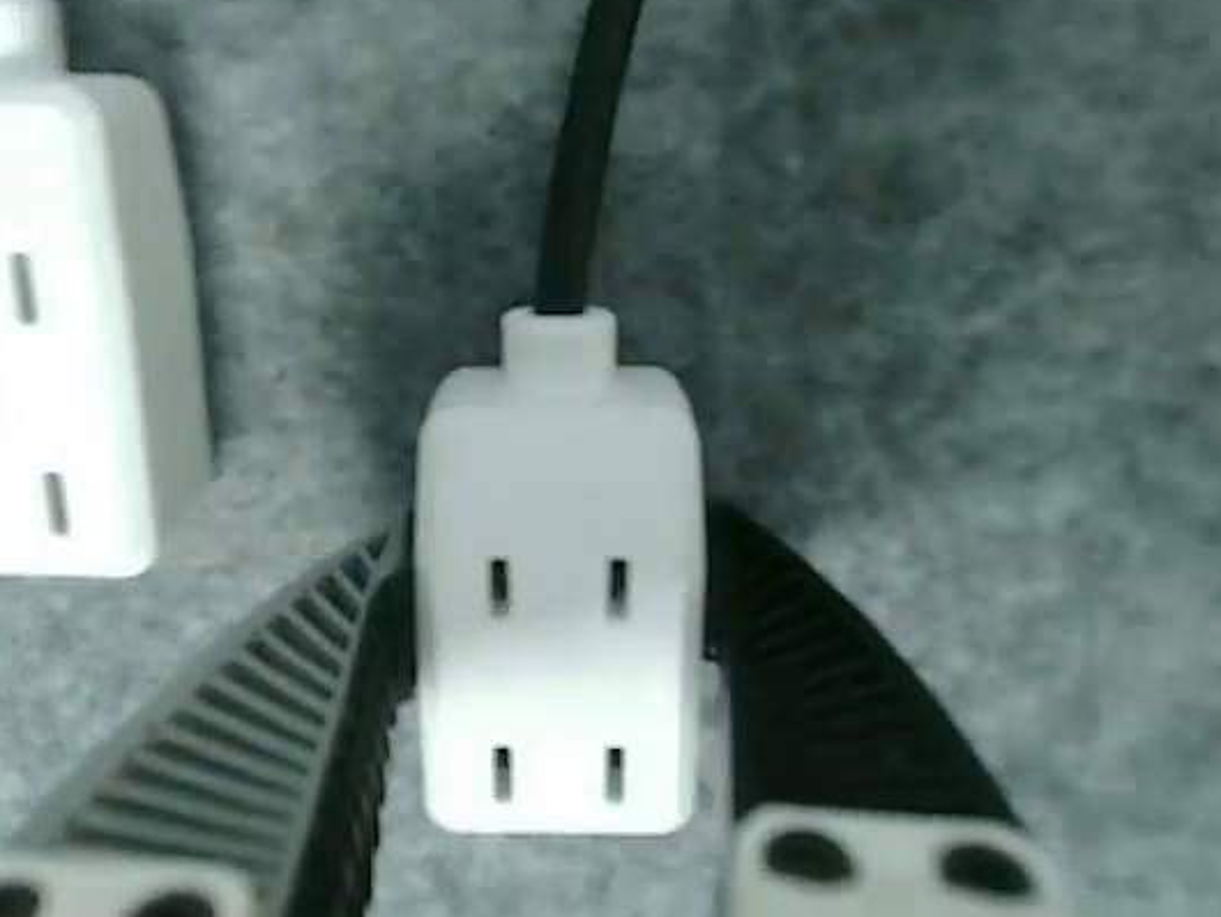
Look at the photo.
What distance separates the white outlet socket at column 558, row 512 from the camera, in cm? 10.2 centimetres
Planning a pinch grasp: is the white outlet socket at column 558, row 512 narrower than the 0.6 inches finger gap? no
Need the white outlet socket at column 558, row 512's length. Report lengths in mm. 56 millimetres
